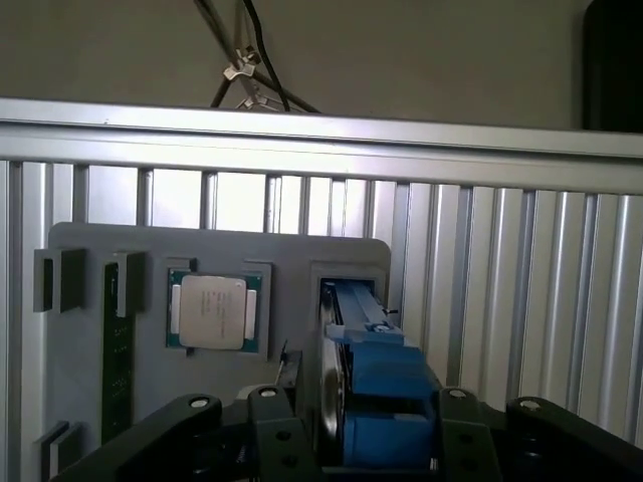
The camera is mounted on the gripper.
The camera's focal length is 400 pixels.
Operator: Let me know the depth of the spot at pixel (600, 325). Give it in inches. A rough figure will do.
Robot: 10
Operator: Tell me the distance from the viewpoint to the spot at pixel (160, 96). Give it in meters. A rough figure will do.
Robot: 1.04
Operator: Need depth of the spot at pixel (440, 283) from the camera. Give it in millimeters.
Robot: 249
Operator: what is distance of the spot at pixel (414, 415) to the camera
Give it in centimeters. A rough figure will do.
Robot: 11
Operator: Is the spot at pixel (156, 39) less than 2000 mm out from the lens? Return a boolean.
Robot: true
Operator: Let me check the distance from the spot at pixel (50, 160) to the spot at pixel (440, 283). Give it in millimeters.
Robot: 252
